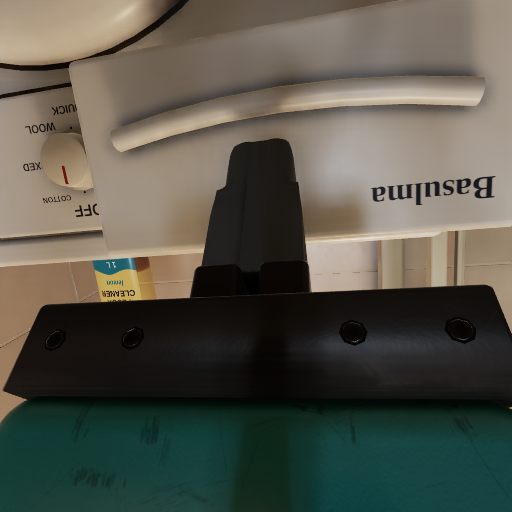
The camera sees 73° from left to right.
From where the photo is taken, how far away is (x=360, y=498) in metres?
0.047

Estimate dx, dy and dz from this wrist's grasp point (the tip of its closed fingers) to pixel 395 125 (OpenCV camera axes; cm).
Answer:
(5.3, -2.6, 1.3)

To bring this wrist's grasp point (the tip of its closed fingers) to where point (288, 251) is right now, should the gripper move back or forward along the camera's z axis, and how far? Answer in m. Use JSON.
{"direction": "back", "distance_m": 0.045}

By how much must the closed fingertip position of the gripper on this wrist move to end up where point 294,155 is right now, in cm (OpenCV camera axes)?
(1.2, -1.7, 2.3)

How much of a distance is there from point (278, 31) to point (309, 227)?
0.268 feet

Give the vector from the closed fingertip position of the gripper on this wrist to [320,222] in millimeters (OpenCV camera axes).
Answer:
(25, 12, 28)

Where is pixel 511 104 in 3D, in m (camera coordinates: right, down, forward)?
(0.099, -0.059, 0.134)

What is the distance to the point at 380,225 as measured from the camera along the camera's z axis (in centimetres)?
15.2

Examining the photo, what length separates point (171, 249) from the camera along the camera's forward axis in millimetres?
172

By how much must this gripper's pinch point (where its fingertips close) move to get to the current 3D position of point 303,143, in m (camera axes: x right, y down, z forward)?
(0.016, -0.021, 0.021)

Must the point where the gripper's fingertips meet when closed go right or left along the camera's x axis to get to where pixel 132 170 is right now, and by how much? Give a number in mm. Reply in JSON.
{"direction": "left", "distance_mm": 64}

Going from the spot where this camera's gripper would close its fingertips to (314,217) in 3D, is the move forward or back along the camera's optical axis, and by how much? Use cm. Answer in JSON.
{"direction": "forward", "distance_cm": 2.8}

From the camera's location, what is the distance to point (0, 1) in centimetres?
25.4

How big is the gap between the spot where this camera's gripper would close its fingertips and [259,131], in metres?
0.035

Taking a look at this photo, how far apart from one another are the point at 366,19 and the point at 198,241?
0.380 feet

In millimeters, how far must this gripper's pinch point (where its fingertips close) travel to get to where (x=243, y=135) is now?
37

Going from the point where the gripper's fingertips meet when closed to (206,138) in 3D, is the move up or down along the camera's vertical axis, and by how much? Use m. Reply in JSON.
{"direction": "up", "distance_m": 0.026}

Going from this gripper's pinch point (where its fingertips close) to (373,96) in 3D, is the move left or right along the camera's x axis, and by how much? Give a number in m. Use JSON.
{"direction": "right", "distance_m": 0.040}

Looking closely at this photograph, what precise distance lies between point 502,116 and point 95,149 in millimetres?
176

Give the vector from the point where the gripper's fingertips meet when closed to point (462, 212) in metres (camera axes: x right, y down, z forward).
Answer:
(0.083, 0.009, 0.017)
